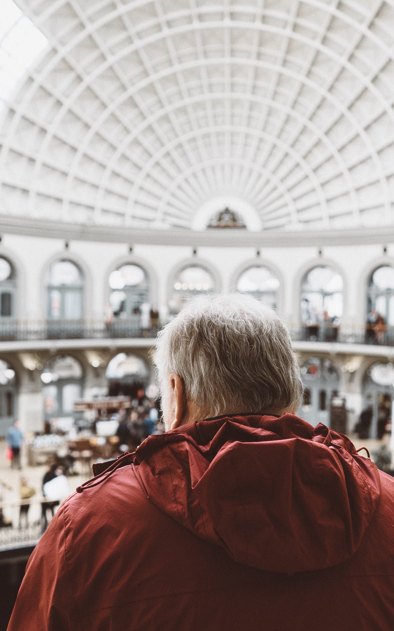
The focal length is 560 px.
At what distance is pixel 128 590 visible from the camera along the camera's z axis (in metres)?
1.28

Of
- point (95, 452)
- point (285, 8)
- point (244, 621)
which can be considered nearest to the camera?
point (244, 621)

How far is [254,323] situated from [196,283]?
28662 mm

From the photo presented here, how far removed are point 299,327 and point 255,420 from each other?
27346 millimetres

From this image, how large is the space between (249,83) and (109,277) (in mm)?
11919

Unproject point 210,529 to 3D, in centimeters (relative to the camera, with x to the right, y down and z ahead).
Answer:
(3, 49, 125)

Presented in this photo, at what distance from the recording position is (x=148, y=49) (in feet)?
85.8

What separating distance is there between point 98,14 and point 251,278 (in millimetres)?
14103

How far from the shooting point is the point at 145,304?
29.7 meters

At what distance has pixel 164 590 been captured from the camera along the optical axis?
4.12 feet

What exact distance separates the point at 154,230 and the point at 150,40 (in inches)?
343

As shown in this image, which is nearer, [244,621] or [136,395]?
[244,621]

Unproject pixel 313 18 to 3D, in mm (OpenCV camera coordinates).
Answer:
(5024, -12634, 24160)

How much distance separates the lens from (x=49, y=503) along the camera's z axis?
49.7ft

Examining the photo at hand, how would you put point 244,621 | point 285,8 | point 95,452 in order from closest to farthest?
point 244,621 → point 95,452 → point 285,8

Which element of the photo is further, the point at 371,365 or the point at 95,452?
the point at 371,365

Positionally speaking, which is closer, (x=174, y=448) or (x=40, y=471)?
(x=174, y=448)

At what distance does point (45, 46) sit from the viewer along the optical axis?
932 inches

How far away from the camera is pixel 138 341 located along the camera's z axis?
90.7 ft

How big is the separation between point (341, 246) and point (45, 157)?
14855 millimetres

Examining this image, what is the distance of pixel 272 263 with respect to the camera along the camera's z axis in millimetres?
29573

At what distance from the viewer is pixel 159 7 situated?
24.2 meters

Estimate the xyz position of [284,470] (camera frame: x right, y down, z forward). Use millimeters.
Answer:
(198, 351, 1240)
